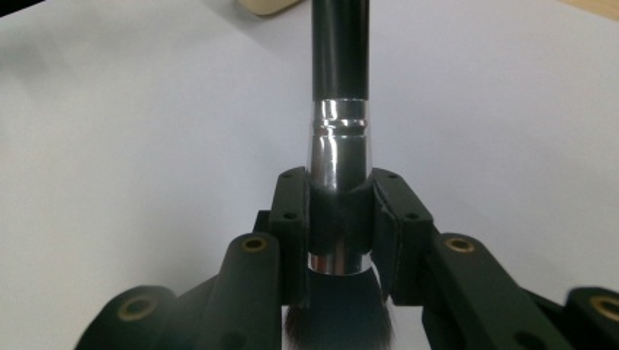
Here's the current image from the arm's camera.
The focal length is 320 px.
Where along the depth axis is the makeup brush at pixel [339, 131], counting from the camera?
7.1 cm.
I want the one farther from the camera, the spot at [183, 201] or the spot at [124, 45].
The spot at [124, 45].
What depth does the camera see the spot at [361, 187] at?
7.6 cm.
how far apart the spot at [335, 48] and the makeup brush at pixel [339, 131]
1.8 cm.
Camera-wise, the spot at [335, 48] or the spot at [82, 273], which is closer?
The spot at [335, 48].
What distance is the spot at [206, 220] from the camera at?
20.1 cm.
camera to the spot at [263, 126] distance pls
24.0 cm.
